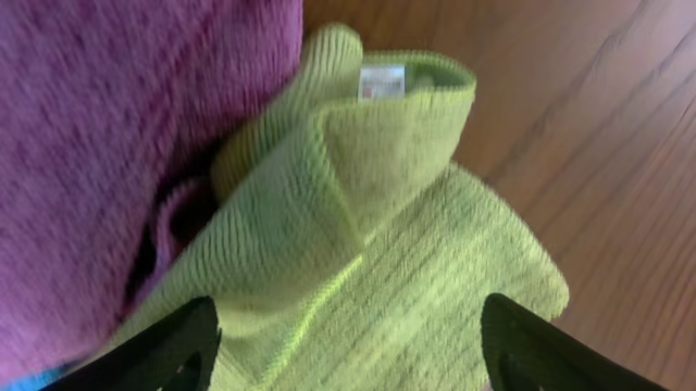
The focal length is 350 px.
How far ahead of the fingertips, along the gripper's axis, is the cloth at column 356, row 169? 2.9 cm
